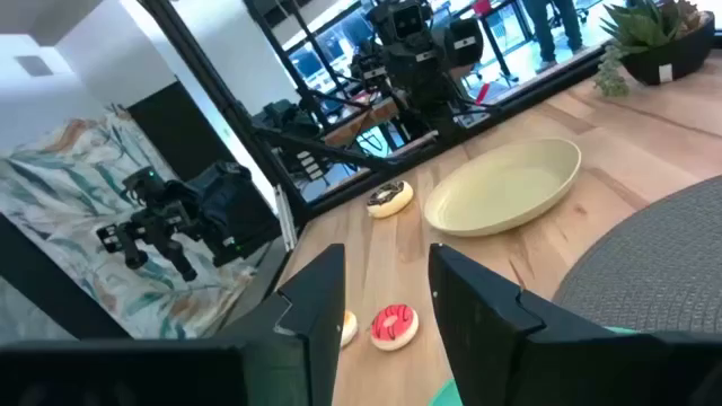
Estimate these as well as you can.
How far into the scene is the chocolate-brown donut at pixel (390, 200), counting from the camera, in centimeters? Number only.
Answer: 60.5
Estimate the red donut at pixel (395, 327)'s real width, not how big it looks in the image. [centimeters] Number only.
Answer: 5.0
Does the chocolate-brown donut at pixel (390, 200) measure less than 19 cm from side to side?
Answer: yes
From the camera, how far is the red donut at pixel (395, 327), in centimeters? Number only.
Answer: 34.6
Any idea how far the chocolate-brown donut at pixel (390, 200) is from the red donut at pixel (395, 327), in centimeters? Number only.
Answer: 28.7
